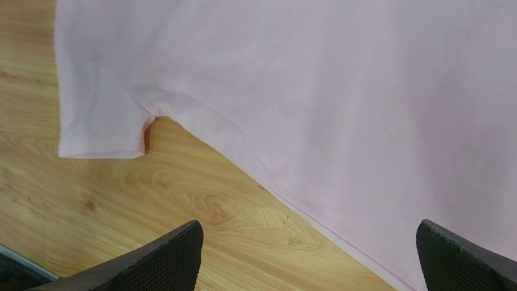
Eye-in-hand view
end effector lateral offset to the pink cloth at column 410, row 103 (meters):
right 0.07
fingers to the pink cloth at column 410, row 103 forward along the gripper's axis (meters):
0.14
